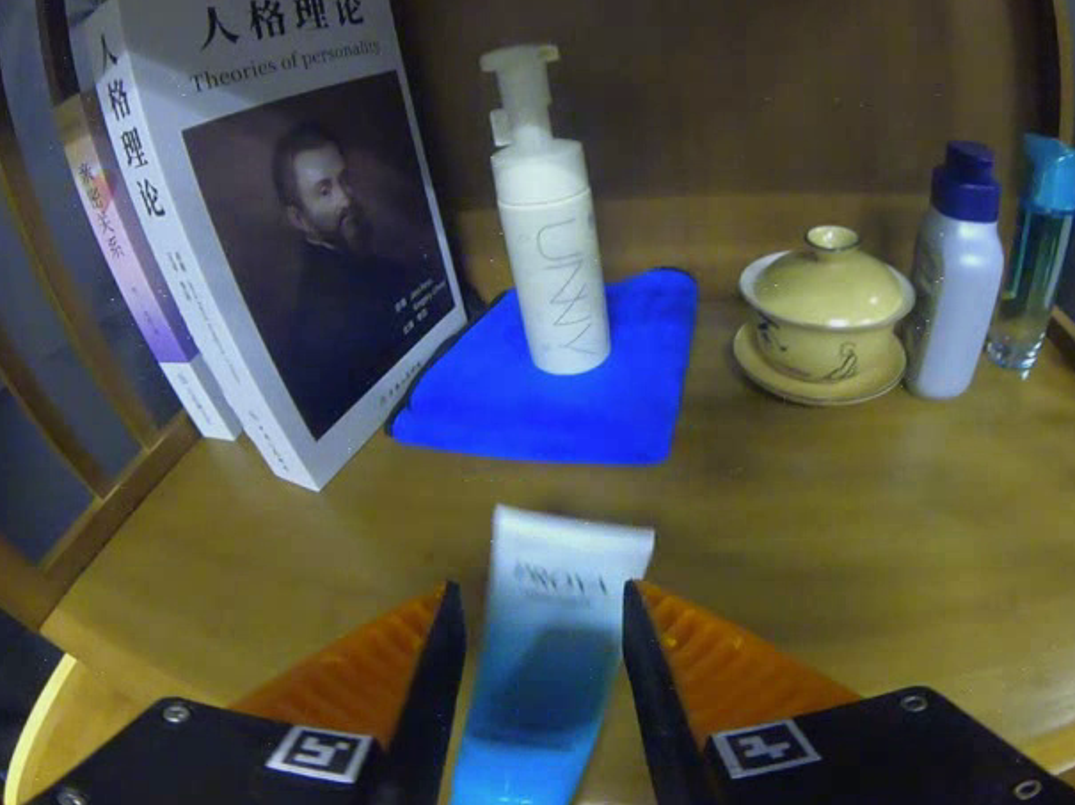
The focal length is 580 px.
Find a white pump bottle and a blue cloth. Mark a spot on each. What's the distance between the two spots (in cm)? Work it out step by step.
White pump bottle: at (539, 162), depth: about 23.9 cm
Blue cloth: at (491, 407), depth: about 27.3 cm
Gap across the image: about 12.6 cm
Depth gap = 27.3 - 23.9 = 3.4 cm
Distance = sqrt(gap across the image^2 + depth gap^2) = sqrt(12.6^2 + 3.4^2) = 13.1 cm
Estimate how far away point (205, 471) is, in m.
0.29
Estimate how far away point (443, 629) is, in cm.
11.5
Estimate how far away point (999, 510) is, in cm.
17.8
